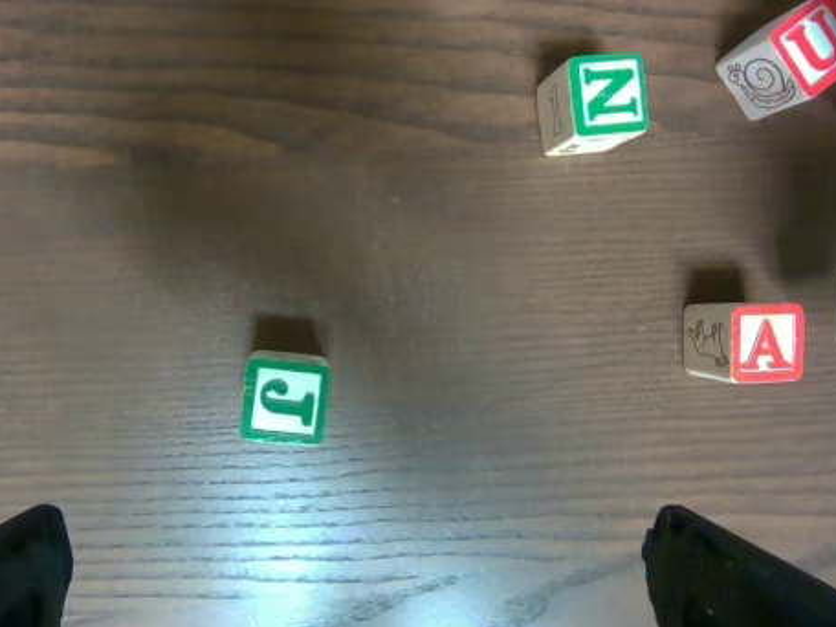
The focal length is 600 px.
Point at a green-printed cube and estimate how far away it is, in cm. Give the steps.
Position in the image: (285, 395)
Endpoints: (281, 443), (289, 354)
Size in the image = √((289 − 281)² + (443 − 354)²) = 89 px
True size ≈ 3.2 cm
Depth = focal length × true size / size in the image = 600 × 3.2 / 89 = 21.6 cm
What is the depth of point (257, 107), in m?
0.23
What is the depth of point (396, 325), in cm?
24.4
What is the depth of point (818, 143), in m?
0.26
